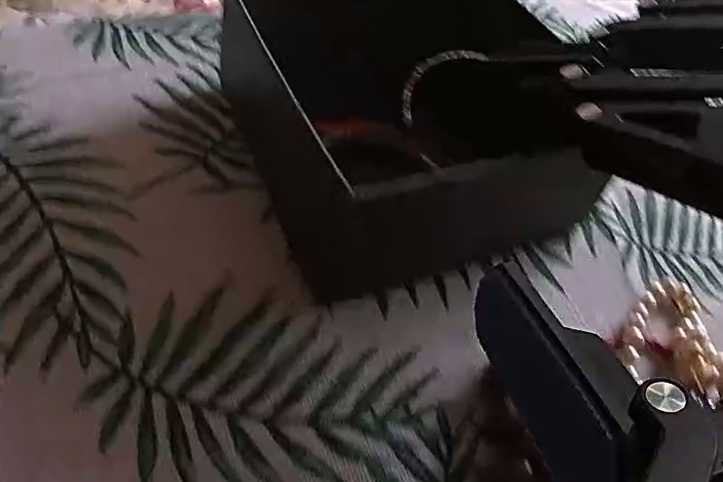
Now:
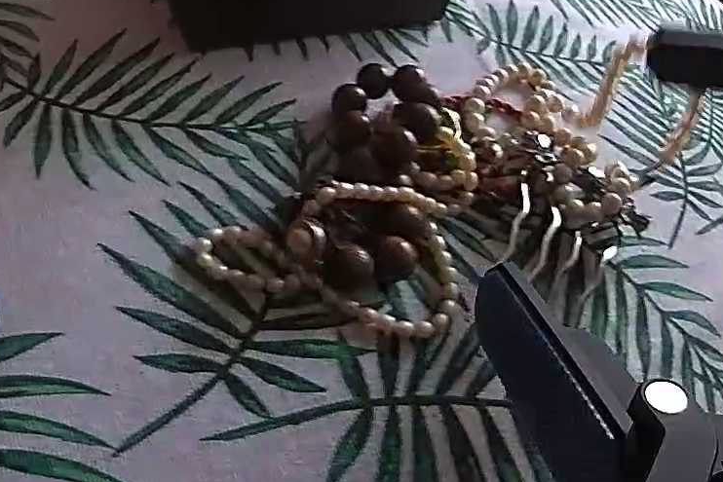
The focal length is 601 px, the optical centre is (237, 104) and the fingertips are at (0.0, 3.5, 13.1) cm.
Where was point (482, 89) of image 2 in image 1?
[634, 331]
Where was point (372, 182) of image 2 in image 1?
out of view
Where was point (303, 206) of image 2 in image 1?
out of view
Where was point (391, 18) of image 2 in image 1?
[532, 232]
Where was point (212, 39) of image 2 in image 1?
[342, 295]
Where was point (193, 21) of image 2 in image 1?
[311, 258]
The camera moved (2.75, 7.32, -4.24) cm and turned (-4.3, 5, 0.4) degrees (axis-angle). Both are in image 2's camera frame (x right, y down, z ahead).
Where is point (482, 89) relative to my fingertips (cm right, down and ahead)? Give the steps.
Same point in image 1: (634, 331)
Lens distortion: too large to triangulate
Depth by eye ≈ 23.2 cm
Right of the camera ≈ 10.1 cm
Down from the camera ≈ -0.7 cm
Offset = (right, down, depth) - fingertips = (10.1, -0.7, 23.2) - (0.0, 3.5, 13.1) = (10.1, -4.2, 10.1) cm
Between the fingers? no
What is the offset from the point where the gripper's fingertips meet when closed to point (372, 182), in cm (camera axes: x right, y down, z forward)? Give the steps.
Same point in image 1: out of view, so can't triangulate
Depth by eye ≈ 17.9 cm
Right of the camera = (x - centre x) × depth / focal length = (372 - 237) × 17.9 / 601 = 4.0 cm
Down from the camera = (y - centre y) × depth / focal length = (182 - 104) × 17.9 / 601 = 2.3 cm
Offset = (right, down, depth) - fingertips = (4.0, 2.3, 17.9) - (0.0, 3.5, 13.1) = (4.0, -1.2, 4.8) cm
Between the fingers? no
